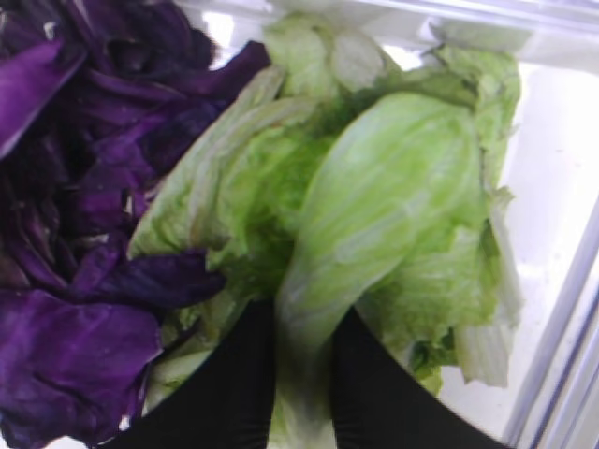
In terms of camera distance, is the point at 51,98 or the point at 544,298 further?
the point at 544,298

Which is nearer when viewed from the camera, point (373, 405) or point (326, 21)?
point (373, 405)

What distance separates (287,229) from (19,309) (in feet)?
0.252

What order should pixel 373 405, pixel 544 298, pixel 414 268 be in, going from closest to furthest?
pixel 373 405
pixel 414 268
pixel 544 298

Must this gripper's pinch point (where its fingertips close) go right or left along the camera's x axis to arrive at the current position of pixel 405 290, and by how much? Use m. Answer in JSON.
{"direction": "right", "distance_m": 0.023}

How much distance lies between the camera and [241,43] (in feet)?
0.380

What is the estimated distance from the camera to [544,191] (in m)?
0.133

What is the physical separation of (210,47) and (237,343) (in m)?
0.073

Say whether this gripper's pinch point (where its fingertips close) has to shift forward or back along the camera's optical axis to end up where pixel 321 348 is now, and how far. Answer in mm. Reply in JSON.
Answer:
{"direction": "back", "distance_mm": 19}

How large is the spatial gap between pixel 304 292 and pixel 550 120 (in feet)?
0.278

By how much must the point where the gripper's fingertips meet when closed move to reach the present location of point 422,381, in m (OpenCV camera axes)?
(0.033, 0.014, 0.008)

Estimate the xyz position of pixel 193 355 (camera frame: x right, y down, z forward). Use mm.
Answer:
(-30, 41, 128)

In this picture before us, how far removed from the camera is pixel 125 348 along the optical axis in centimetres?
12.0

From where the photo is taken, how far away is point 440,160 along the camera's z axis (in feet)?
0.287

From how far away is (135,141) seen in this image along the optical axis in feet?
0.381

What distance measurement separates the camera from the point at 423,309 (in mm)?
100

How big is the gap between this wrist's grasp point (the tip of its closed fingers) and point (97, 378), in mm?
55

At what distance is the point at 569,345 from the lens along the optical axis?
0.148 meters

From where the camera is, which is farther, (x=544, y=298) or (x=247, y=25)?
(x=544, y=298)

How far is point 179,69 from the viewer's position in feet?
0.371

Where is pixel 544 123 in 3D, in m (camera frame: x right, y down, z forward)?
(0.067, -0.024, 0.127)

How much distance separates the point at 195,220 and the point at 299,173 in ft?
0.099

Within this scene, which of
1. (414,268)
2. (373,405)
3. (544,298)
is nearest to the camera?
(373,405)

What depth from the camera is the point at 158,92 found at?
11.3cm

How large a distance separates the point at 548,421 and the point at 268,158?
137 millimetres

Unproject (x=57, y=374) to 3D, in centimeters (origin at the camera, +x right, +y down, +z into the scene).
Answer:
(-6.5, 4.3, 12.2)

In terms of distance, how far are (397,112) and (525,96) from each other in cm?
5.7
